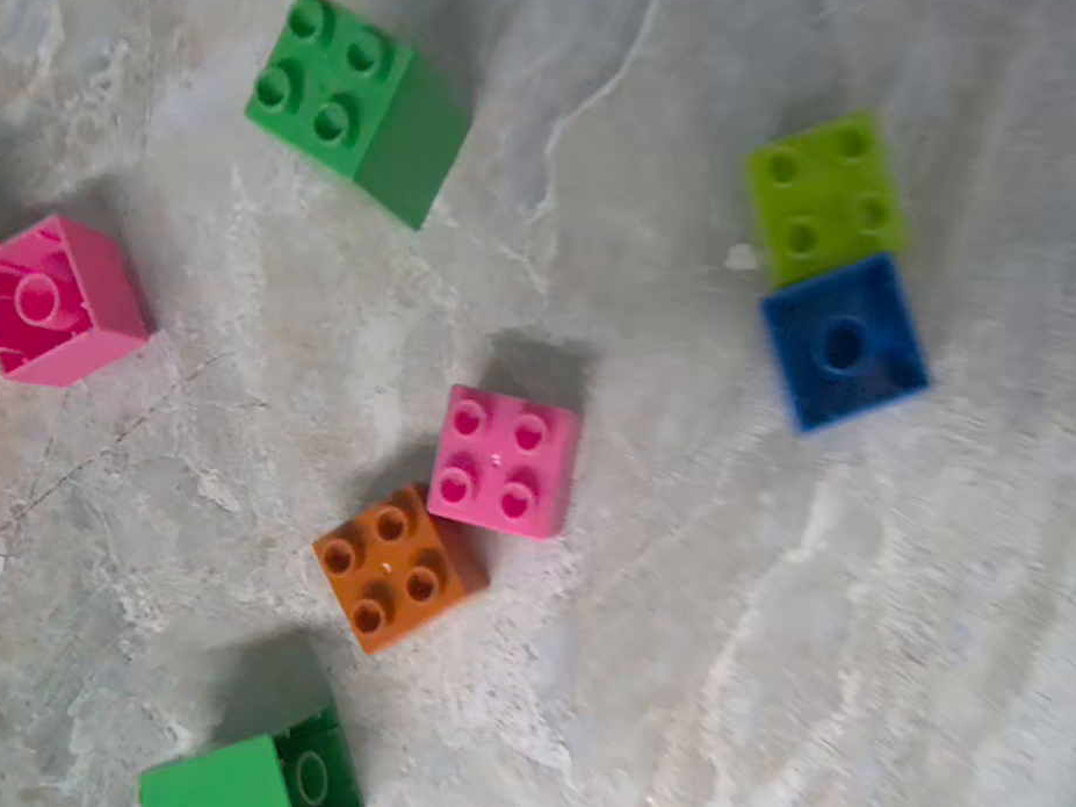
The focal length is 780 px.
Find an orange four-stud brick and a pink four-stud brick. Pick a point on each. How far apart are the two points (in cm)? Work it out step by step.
Orange four-stud brick: at (391, 566), depth ≈ 20.4 cm
Pink four-stud brick: at (506, 460), depth ≈ 20.0 cm
Offset in the image plane ≈ 4.0 cm
Depth offset = 20.4 - 20.0 = 0.4 cm
Total distance = √(offset in the image plane² + depth offset²) = √(4.0² + 0.4²) = 4.0 cm
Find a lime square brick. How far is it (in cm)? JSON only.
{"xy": [828, 191], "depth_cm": 18.7}
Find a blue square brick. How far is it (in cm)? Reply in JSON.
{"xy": [845, 345], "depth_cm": 18.9}
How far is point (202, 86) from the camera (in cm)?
23.2
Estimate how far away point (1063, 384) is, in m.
0.203
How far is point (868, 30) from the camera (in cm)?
20.8
